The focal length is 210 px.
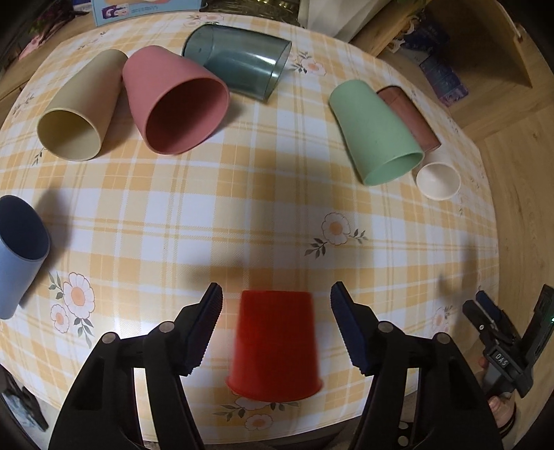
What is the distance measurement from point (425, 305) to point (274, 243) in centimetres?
22.2

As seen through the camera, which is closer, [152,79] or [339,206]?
[152,79]

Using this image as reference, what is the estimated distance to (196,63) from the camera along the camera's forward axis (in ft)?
0.370

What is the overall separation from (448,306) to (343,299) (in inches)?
11.61

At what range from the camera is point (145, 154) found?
15.2cm

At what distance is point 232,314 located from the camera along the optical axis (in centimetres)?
15.3

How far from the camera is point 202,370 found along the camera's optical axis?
13.7cm

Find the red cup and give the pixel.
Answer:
(275, 346)

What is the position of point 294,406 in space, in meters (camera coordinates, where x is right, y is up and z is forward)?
(0.018, -0.167, 0.150)

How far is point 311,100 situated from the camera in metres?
0.215

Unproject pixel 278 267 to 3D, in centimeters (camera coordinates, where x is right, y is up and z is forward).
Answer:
(0.2, -3.0, 17.0)

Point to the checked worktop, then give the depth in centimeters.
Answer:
(277,208), 17.8 centimeters

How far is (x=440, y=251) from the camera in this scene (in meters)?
0.244

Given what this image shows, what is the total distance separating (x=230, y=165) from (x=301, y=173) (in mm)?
65

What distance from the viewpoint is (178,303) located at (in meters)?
0.142

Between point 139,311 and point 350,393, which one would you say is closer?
point 139,311

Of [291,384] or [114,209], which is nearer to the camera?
[291,384]

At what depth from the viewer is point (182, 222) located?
15.4cm

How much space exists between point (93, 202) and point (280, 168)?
0.566 ft
